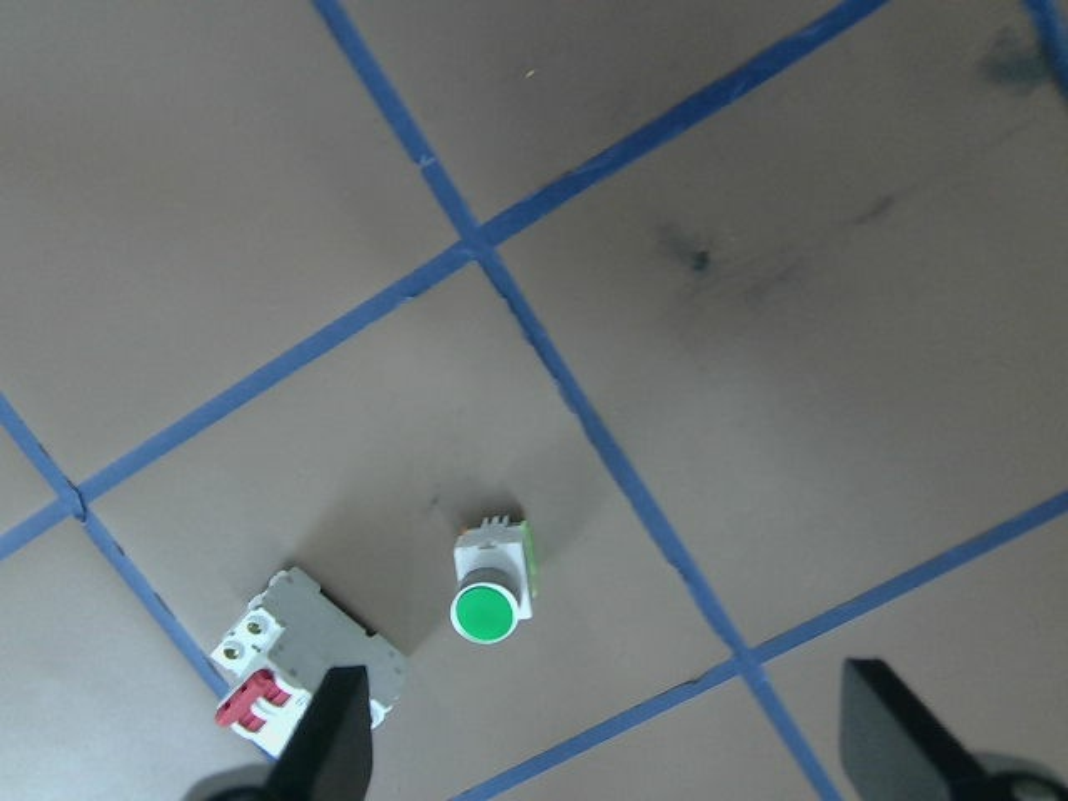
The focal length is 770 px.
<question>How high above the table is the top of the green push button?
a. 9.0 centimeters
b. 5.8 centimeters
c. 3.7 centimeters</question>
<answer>c. 3.7 centimeters</answer>
